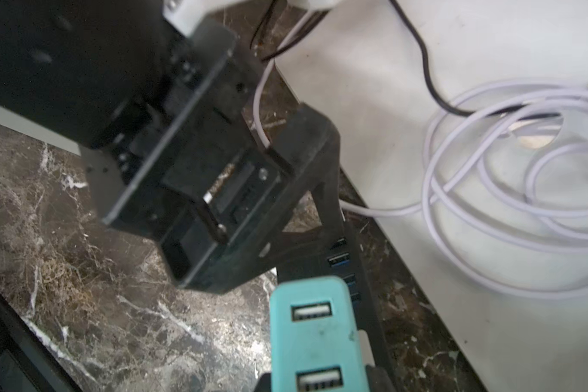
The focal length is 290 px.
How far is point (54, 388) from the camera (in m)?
0.220
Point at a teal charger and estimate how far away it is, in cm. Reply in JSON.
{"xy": [320, 387], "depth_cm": 7.5}
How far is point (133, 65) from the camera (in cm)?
8.6
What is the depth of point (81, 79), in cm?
8.0
